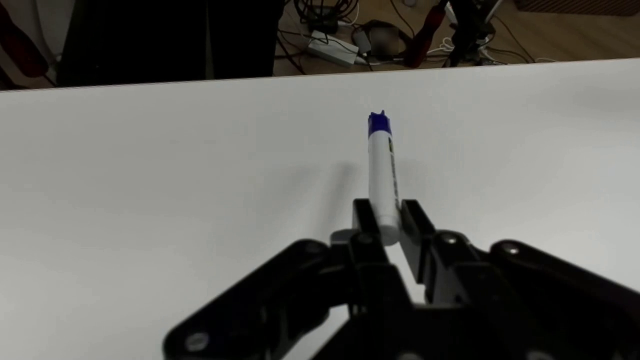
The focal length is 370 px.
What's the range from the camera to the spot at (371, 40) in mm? 1630 millimetres, roughly.
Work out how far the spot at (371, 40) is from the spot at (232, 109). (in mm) I get 1466 millimetres.
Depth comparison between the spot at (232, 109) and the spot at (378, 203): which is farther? It would be the spot at (232, 109).
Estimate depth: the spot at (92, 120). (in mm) 279 millimetres, roughly.
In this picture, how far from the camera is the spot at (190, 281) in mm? Close to 238 millimetres.
